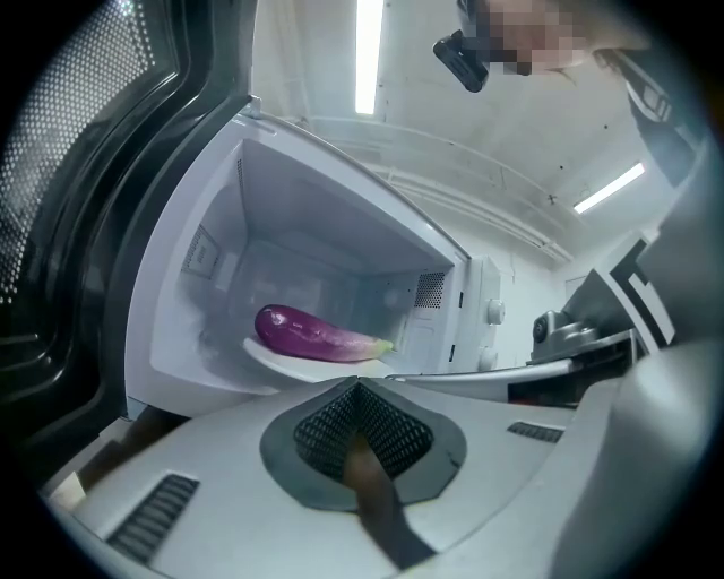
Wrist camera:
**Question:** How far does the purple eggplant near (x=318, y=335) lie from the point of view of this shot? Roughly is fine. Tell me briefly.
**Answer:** Roughly 152 mm from the viewpoint.

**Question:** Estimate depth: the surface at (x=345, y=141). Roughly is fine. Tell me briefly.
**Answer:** 2011 mm from the camera.

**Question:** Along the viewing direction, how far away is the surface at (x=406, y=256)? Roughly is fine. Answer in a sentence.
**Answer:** The surface at (x=406, y=256) sits about 238 mm away.

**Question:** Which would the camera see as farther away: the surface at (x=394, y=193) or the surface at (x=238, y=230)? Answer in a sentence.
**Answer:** The surface at (x=238, y=230) is the farther one.

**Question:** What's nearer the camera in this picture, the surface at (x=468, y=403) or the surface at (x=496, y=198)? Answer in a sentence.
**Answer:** The surface at (x=468, y=403) is nearer.

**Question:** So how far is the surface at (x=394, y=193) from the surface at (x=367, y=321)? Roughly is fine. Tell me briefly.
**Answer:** About 249 mm, straight-line.

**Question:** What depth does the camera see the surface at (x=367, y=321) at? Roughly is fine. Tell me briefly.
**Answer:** Close to 346 mm.

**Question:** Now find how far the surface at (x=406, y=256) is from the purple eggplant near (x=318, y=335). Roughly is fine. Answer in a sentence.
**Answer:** My estimate is 162 mm.

